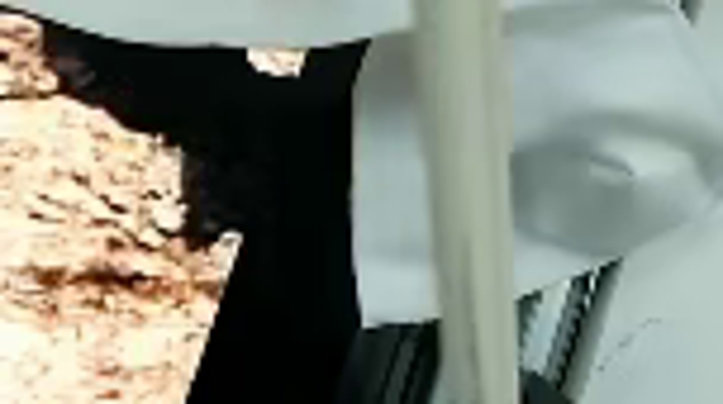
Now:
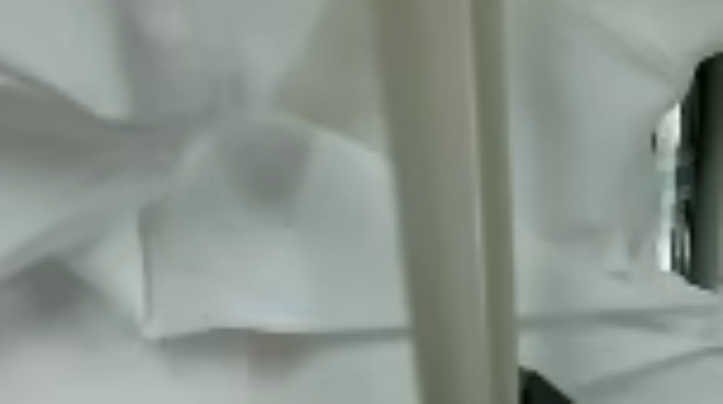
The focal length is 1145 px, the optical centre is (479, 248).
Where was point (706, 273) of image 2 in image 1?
[687, 0]
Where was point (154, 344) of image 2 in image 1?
out of view
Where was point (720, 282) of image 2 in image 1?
[699, 12]
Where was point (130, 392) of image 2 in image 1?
out of view
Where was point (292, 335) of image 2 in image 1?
out of view
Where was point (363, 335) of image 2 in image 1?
out of view
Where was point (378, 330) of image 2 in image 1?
out of view
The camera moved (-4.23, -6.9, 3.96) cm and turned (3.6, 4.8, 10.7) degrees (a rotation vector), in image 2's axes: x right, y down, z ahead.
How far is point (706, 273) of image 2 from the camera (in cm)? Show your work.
Same point in image 1: (687, 0)
Lens distortion: small
Corrected for the turn = (687, 0) rotated by (-3.6, -4.8, -10.7) degrees = (546, 52)
Shift in y = 52 - 273 = -221 px
Pixels from centre = 52 - 248 = -196 px
Depth = (focal length · move down - pixels from centre · move ahead) / shift = (1145 · (-6.9) - (-196) · 3.96) / (-221) = (-7900.5 - (-776.16)) / (-221) = -7124.34 / (-221) = 32.2 cm
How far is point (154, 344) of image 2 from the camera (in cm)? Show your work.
Same point in image 1: out of view, so can't triangulate
Depth ≈ 26.2 cm
